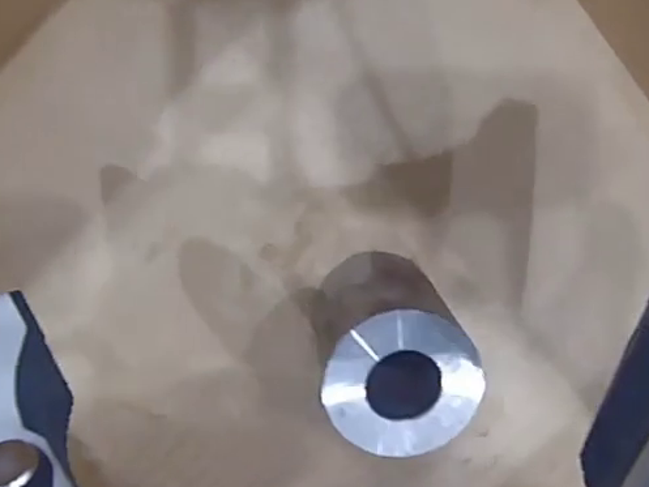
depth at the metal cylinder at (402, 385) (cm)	15.6
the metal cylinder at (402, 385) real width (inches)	1.5
